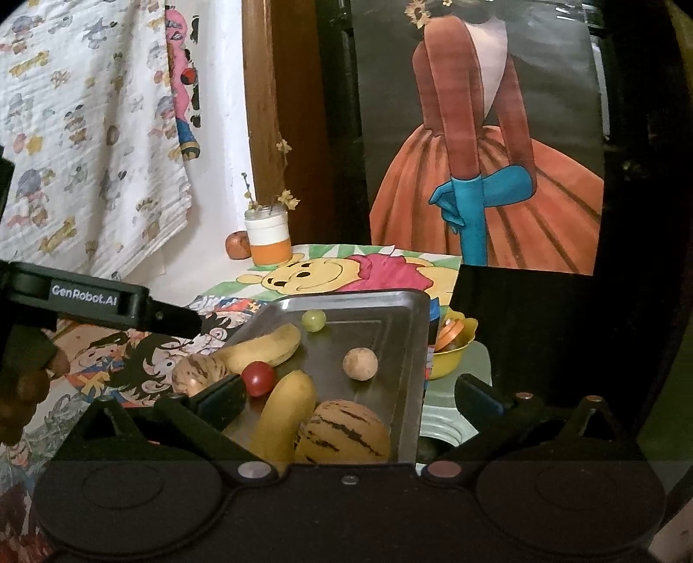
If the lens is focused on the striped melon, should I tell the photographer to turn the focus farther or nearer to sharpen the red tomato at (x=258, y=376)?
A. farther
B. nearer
A.
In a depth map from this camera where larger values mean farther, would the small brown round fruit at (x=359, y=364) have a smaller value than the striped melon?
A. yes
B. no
B.
